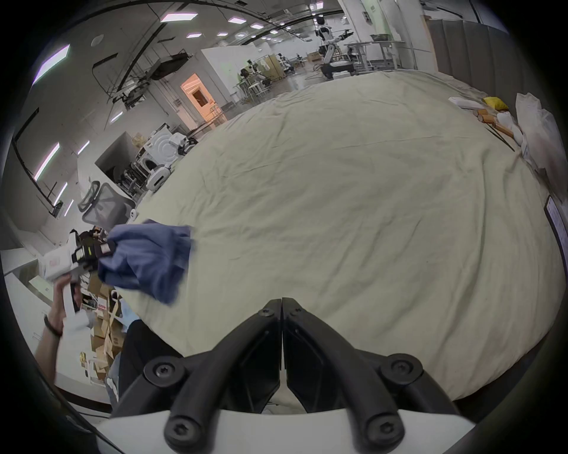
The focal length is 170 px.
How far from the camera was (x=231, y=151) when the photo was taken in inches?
19.30

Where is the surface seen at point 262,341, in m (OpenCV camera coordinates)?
(-0.010, 0.055, 0.069)

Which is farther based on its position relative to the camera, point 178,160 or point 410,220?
point 178,160

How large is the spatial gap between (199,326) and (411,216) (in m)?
0.31

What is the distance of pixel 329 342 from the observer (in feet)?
0.20

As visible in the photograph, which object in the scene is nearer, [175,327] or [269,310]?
[269,310]

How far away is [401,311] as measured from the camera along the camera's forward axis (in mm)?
116

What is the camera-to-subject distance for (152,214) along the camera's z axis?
562mm

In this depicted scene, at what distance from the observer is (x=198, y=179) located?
18.93 inches

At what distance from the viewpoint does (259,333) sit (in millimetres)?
69

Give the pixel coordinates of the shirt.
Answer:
(147, 259)

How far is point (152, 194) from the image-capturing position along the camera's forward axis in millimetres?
778

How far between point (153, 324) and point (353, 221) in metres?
0.40

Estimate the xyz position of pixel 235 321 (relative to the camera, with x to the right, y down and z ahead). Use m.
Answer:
(-0.058, 0.114, 0.179)

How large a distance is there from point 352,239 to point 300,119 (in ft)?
1.33

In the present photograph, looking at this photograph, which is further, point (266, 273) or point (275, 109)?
point (275, 109)

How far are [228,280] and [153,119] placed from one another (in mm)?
8301

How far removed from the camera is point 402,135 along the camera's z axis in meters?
0.23
